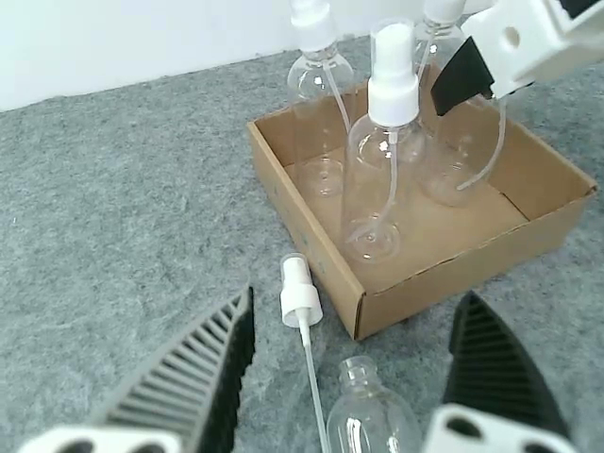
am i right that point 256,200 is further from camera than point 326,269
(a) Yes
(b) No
(a)
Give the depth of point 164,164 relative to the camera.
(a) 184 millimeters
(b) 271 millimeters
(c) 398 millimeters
(c)
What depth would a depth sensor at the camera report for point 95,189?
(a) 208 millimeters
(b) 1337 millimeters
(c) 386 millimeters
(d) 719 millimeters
(c)
